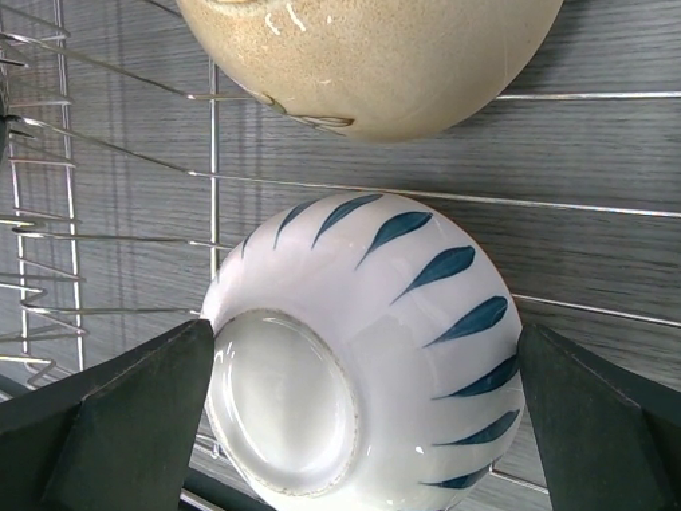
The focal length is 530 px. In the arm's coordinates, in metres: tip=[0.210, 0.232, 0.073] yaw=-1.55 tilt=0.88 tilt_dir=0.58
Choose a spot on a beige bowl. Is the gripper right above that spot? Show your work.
Beige bowl: at (377, 46)
Where the gripper would land: (364, 336)
Gap right in the image ≈ 0.014 m
Gap up in the image ≈ 0.073 m
Image right, in the arm's axes = (cos(yaw), sin(yaw)) = (cos(-1.55), sin(-1.55)) = (0.021, -1.000)
Image up, in the arm's axes = (-sin(yaw), cos(yaw)) = (1.000, 0.021)
Move = gap right · image right + gap up · image up = 0.014 · (0.021, -1.000) + 0.073 · (1.000, 0.021) = (0.073, -0.012) m
Target = tip + move = (0.210, 0.232) + (0.073, -0.012) = (0.283, 0.220) m
Length of the move = √(0.073² + (-0.012)²) = 0.074 m
Lined up (within 0.02 m)? 0.074 ≥ 0.02, so no
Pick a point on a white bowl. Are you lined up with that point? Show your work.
White bowl: at (365, 400)
Where the gripper would land: (364, 336)
Gap right in the image ≈ 0.013 m
Gap up in the image ≈ -0.010 m
Image right, in the arm's axes = (cos(yaw), sin(yaw)) = (cos(-1.55), sin(-1.55)) = (0.021, -1.000)
Image up, in the arm's axes = (-sin(yaw), cos(yaw)) = (1.000, 0.021)
Move = gap right · image right + gap up · image up = 0.013 · (0.021, -1.000) + (-0.010) · (1.000, 0.021) = (-0.010, -0.013) m
Target = tip + move = (0.210, 0.232) + (-0.010, -0.013) = (0.200, 0.219) m
Length of the move = √((-0.010)² + (-0.013)²) = 0.016 m
Lined up (within 0.02 m)? 0.016 < 0.02, so yes
